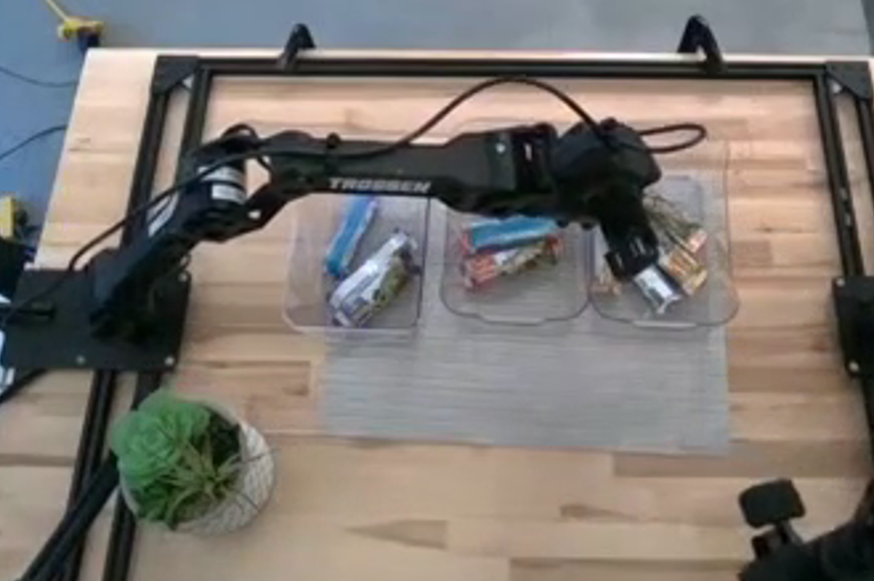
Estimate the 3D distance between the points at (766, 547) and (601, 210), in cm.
37.0
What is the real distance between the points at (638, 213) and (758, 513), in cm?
32.1
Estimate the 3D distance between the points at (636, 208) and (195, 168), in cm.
44.9
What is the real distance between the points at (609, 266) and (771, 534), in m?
0.305
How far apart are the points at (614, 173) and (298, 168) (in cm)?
28.3
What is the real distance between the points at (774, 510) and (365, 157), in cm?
52.6
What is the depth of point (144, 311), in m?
0.917
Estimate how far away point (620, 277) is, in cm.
88.2
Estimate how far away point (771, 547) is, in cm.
82.1
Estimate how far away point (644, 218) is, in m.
0.902
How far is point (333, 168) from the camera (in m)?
0.730
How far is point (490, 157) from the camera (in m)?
0.779
